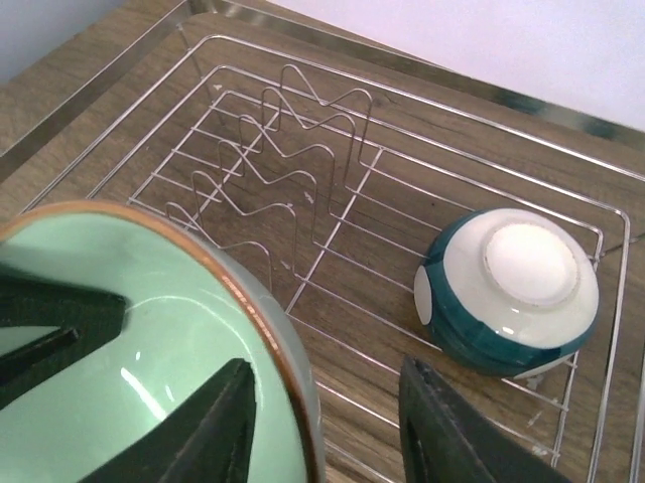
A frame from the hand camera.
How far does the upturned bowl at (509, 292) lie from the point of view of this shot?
22.3cm.
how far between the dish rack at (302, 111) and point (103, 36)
28.6cm.
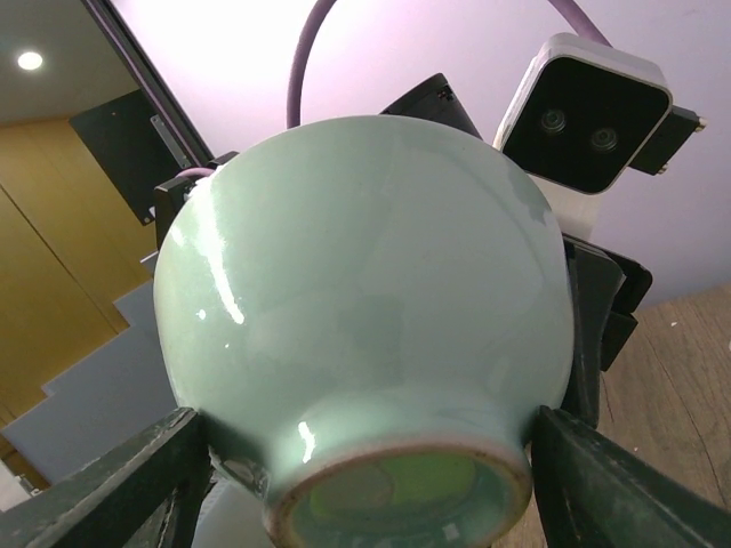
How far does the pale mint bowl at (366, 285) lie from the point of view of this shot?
8.3cm.
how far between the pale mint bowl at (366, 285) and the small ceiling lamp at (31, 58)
361.8cm.
